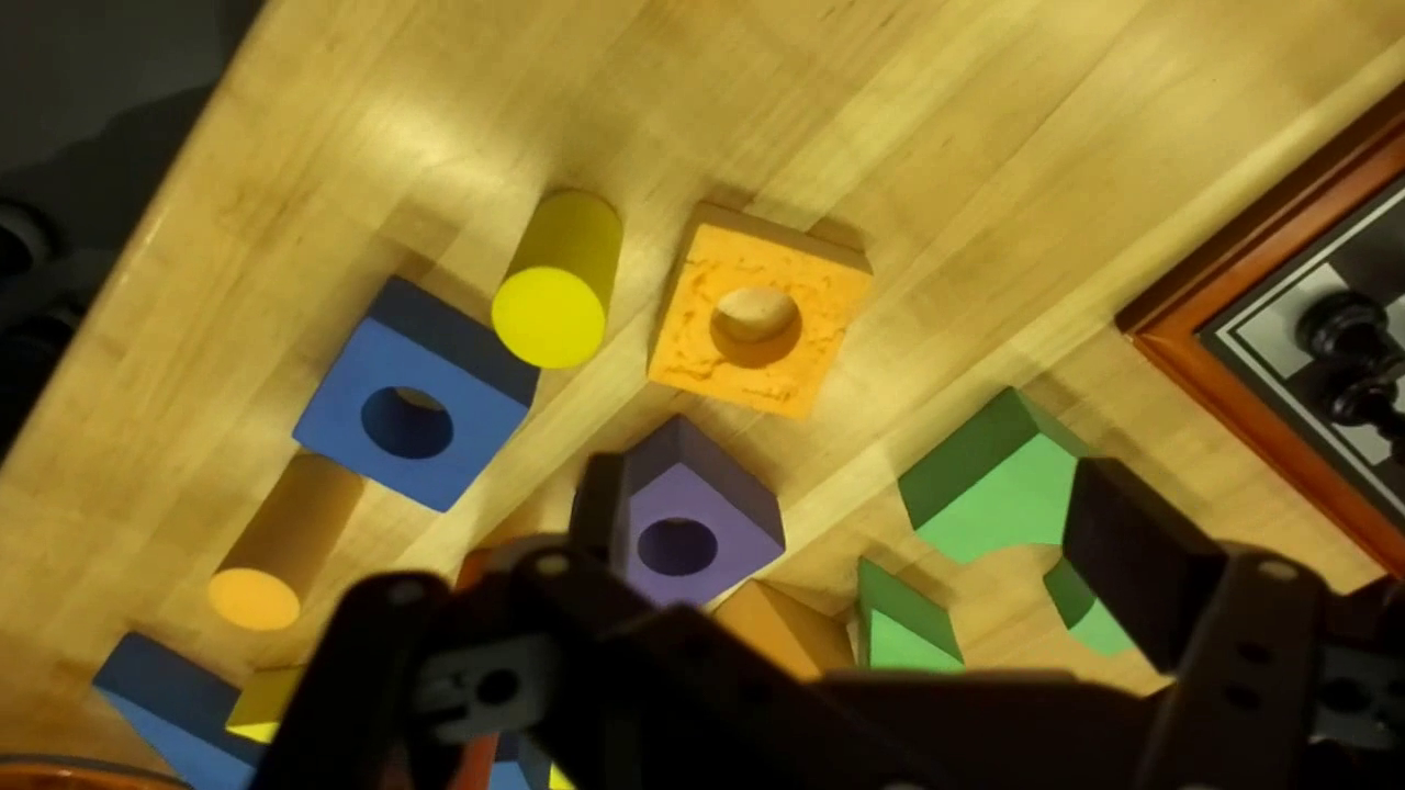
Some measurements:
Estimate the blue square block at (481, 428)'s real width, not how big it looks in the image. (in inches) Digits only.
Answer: 2.9
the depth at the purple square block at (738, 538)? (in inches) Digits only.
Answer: 14.7
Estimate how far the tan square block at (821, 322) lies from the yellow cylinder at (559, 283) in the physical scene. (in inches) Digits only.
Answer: 4.6
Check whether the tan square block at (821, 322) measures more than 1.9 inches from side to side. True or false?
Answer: true
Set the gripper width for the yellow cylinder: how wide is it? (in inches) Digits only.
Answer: 1.4
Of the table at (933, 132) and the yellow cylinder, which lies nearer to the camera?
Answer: yellow cylinder
